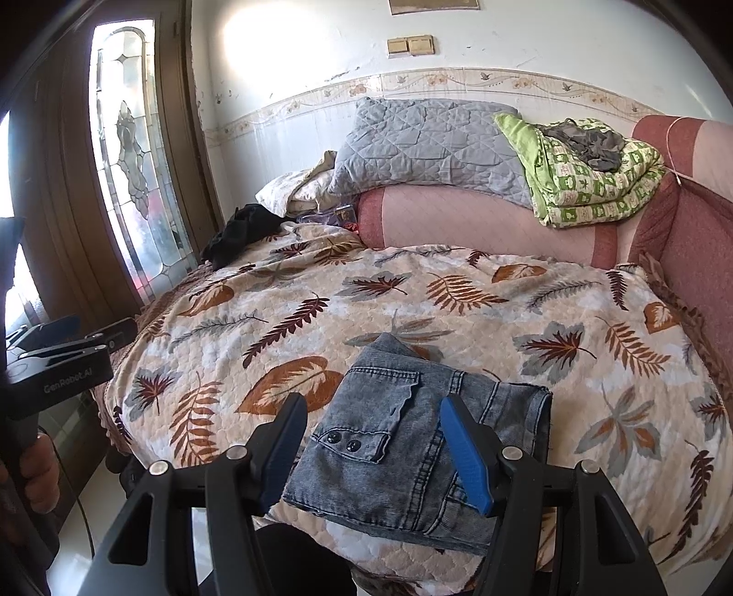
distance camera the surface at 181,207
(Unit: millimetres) 1038
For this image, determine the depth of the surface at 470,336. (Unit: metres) 0.442
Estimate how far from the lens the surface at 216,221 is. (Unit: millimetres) 1252
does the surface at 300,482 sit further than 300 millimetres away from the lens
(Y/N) N
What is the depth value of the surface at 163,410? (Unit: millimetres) 358
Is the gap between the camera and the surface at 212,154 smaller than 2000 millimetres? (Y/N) Y
